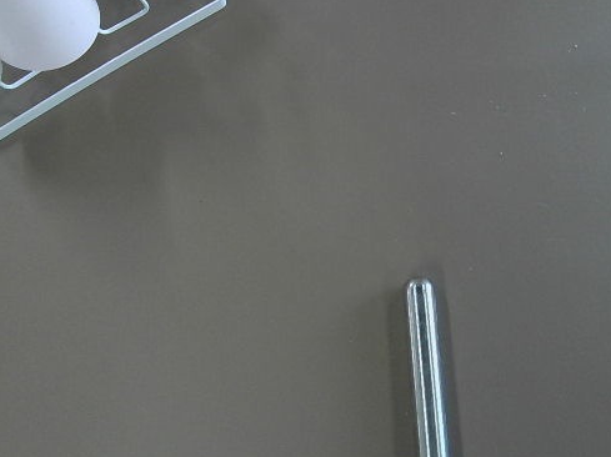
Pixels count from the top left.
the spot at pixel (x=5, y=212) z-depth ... 483 mm
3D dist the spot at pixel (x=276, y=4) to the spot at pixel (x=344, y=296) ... 246 mm
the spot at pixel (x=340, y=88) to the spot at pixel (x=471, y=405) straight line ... 271 mm
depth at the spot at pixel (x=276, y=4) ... 479 mm
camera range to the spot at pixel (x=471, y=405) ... 444 mm
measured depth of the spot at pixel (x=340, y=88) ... 470 mm
